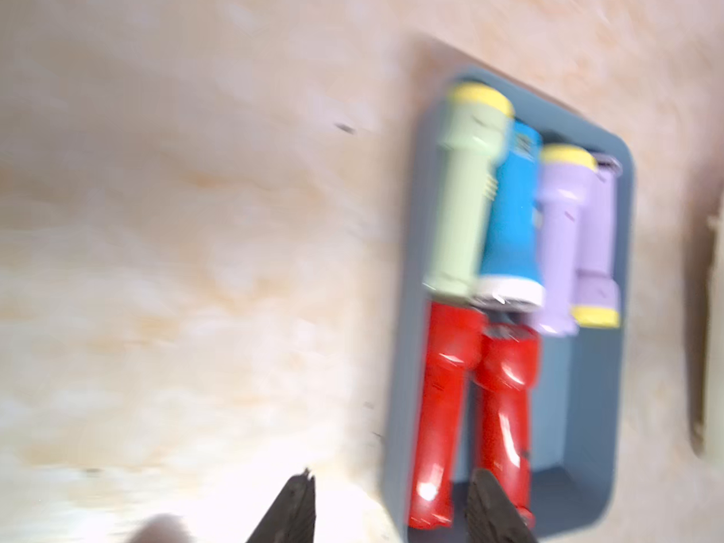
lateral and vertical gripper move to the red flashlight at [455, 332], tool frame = 4.0 cm right, then 3.3 cm down
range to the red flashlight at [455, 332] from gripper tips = 12.8 cm
